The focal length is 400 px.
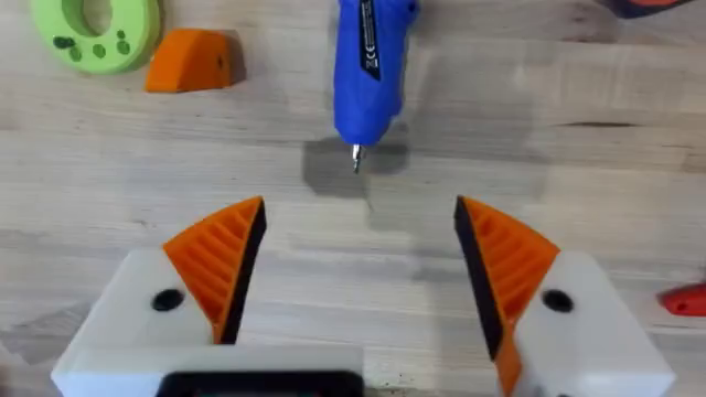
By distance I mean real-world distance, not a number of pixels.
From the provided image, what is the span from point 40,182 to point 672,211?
531 millimetres

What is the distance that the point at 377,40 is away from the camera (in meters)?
0.26

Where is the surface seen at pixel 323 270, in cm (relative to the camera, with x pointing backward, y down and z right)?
(-36.0, 7.0, -3.0)

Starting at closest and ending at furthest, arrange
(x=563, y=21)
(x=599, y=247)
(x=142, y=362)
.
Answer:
(x=142, y=362), (x=563, y=21), (x=599, y=247)

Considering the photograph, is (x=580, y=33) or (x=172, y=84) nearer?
(x=172, y=84)

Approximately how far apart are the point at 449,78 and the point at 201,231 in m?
0.22

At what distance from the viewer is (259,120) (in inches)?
12.72

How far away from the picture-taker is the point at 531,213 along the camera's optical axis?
333mm

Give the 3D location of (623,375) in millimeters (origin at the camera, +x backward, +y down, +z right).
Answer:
(-94, 43, 62)

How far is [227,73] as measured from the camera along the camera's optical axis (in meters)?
0.30

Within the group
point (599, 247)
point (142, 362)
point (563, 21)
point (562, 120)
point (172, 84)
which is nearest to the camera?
point (142, 362)

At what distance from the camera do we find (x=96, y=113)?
0.33 metres

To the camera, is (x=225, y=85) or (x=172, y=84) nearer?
(x=172, y=84)

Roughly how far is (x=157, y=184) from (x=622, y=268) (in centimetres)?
40.3

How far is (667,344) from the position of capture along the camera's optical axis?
36.2cm

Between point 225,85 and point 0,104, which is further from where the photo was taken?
point 0,104

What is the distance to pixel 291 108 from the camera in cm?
31.9

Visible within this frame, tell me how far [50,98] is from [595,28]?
0.42 m

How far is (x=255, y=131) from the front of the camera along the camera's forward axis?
1.069 feet

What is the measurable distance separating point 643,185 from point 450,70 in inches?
7.14

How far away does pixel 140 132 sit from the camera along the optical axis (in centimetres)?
33.1

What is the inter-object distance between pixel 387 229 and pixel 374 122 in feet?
0.34

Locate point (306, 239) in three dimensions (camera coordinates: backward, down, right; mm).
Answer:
(-352, 42, -45)
